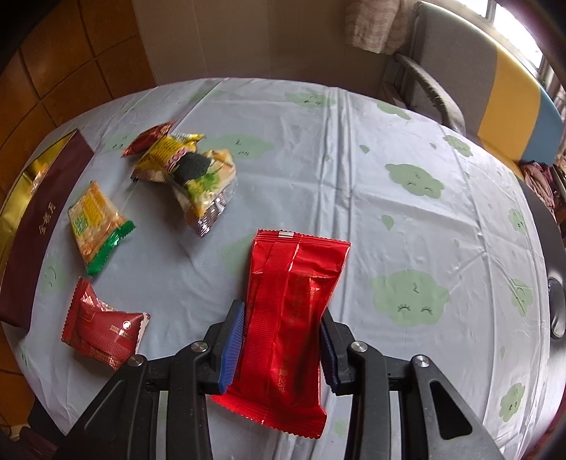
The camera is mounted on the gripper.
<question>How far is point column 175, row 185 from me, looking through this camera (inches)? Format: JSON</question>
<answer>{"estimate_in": 5.6}</answer>
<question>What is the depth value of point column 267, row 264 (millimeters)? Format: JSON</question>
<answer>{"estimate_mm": 117}</answer>
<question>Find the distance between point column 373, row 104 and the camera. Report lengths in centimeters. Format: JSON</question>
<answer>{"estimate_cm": 23.9}</answer>
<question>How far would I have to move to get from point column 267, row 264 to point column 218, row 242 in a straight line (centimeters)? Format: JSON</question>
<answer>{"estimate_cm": 5.0}</answer>
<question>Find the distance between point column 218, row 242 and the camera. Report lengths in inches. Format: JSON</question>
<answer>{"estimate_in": 5.9}</answer>
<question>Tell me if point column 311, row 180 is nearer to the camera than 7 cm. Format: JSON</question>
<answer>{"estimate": false}</answer>
